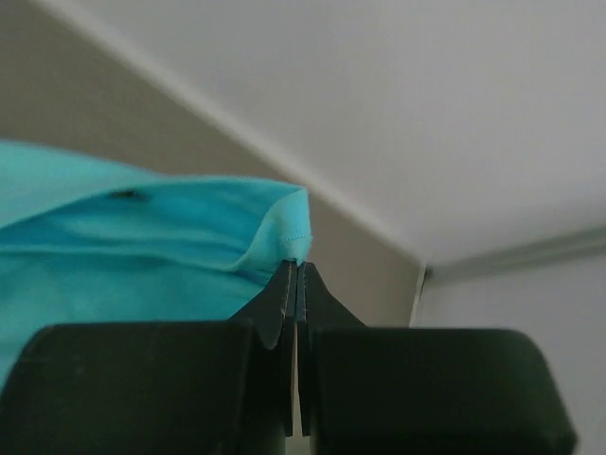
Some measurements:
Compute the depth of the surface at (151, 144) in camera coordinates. 49.8 cm.
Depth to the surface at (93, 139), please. 45.9 cm.
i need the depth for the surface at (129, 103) 49.9 cm.
